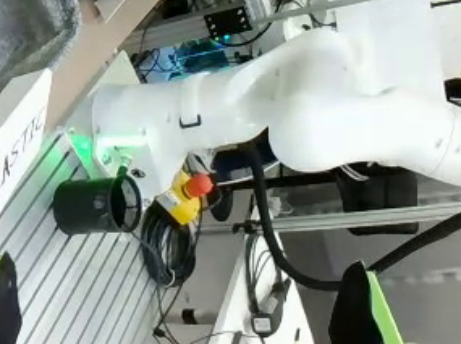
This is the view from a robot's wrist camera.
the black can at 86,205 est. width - 0.073 m
